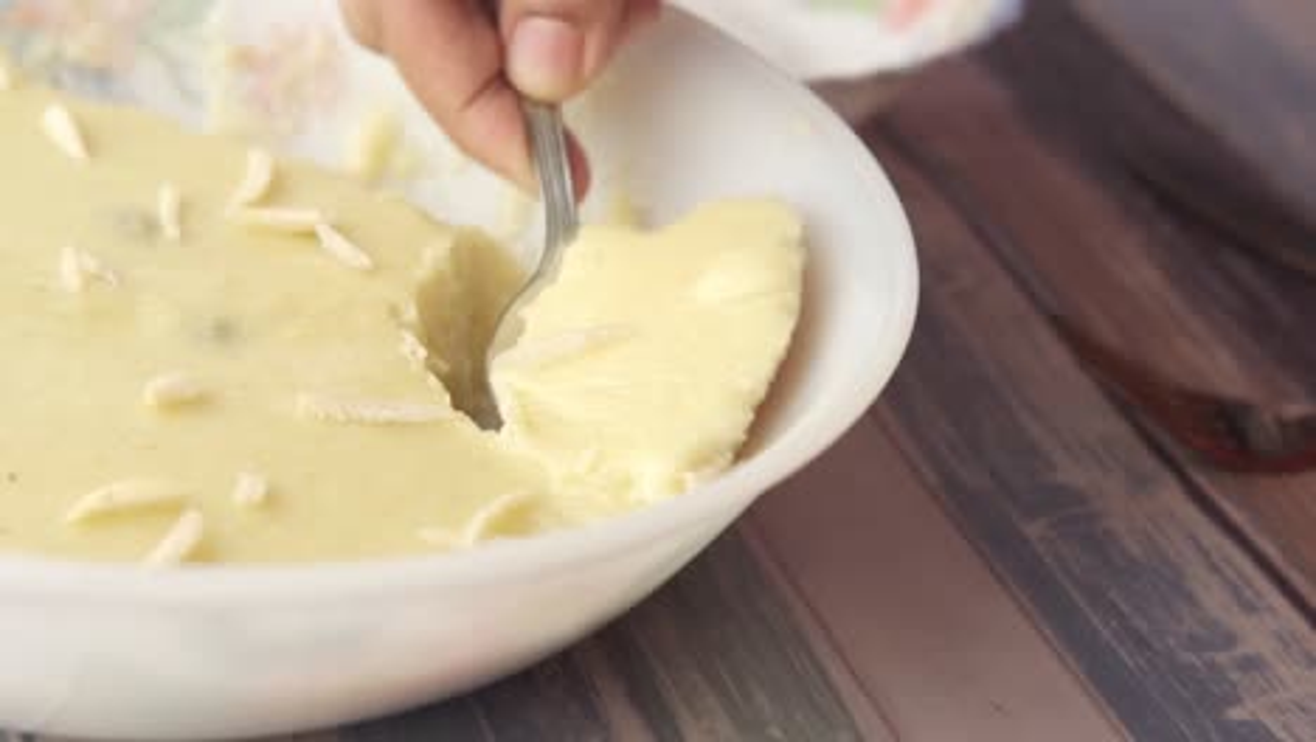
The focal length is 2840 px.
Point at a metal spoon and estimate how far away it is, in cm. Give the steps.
Pixel: (552, 240)
Endpoints: (490, 428), (560, 111)
Size in the image = √((560 - 490)² + (428 - 111)²) = 325 px
Physical size ≈ 6.3 cm
Distance = focal length · physical size / size in the image = 2840 · 6.3 / 325 = 55.1 cm
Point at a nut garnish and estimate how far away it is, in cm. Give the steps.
Pixel: (125, 498)
Endpoints: (66, 512), (181, 490)
Size in the image = √((181 - 66)² + (512 - 490)²) = 117 px
Physical size ≈ 1.9 cm
Distance = focal length · physical size / size in the image = 2840 · 1.9 / 117 = 46.1 cm
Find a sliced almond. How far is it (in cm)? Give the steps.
Pixel: (369, 411)
Endpoints: (299, 406), (454, 414)
Size in the image = √((454 - 299)² + (414 - 406)²) = 155 px
Physical size ≈ 2.6 cm
Distance = focal length · physical size / size in the image = 2840 · 2.6 / 155 = 47.6 cm
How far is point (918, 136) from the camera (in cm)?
66.0
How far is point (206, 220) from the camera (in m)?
0.535
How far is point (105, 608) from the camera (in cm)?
40.1
